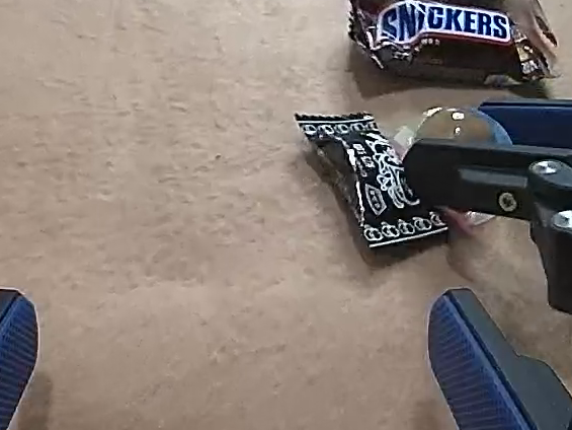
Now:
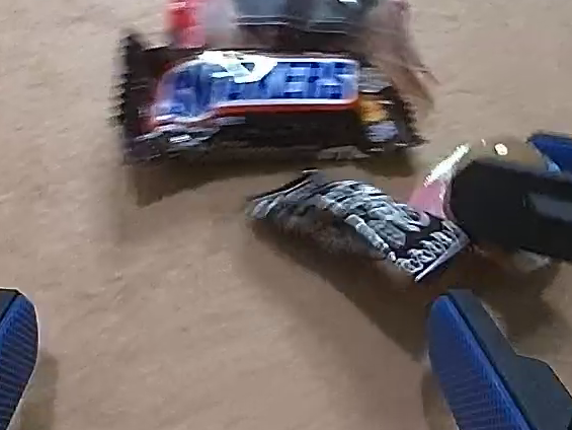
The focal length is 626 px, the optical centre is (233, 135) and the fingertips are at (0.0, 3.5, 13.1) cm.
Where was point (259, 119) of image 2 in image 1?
[449, 44]
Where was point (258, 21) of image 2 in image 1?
out of view
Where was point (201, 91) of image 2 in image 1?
[406, 23]
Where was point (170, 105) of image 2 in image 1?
[383, 31]
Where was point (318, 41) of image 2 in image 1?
[482, 0]
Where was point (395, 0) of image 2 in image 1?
out of view
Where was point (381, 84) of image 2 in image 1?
[522, 37]
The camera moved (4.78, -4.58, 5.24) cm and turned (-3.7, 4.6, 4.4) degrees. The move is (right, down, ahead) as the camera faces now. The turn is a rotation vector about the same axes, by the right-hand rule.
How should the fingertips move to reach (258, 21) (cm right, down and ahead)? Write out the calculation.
Same point in image 1: out of view, so can't triangulate
Depth: about 17.1 cm
Right of the camera = (x - centre x) * depth / focal length = (258 - 233) * 17.1 / 626 = 0.7 cm
Down from the camera = (y - centre y) * depth / focal length = (21 - 135) * 17.1 / 626 = -3.1 cm
From the fingertips = (right, down, depth) - fingertips = (0.7, -3.1, 17.1) - (0.0, 3.5, 13.1) = (0.7, -6.6, 4.0) cm
Between the fingers? no
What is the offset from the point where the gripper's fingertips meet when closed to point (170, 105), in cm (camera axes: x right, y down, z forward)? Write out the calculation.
Same point in image 1: (383, 31)
Lens distortion: small
Without the rotation = (383, 31) rotated by (3.7, -4.6, -4.4) degrees = (323, -18)
Disparity in x = 323 - 170 = 153 px
Pixels from centre = 323 - 233 = 90 px
Depth = (focal length * move right - pixels from centre * move ahead) / disparity = (626 * 4.78 - 90 * 5.24) / 153 = (2992.28 - 471.6) / 153 = 2520.68 / 153 = 16.5 cm
Right of the camera = (x - centre x) * depth / focal length = (170 - 233) * 16.5 / 626 = -1.7 cm
Down from the camera = (y - centre y) * depth / focal length = (105 - 135) * 16.5 / 626 = -0.8 cm
From the fingertips = (right, down, depth) - fingertips = (-1.7, -0.8, 16.5) - (0.0, 3.5, 13.1) = (-1.7, -4.3, 3.4) cm
Between the fingers? no
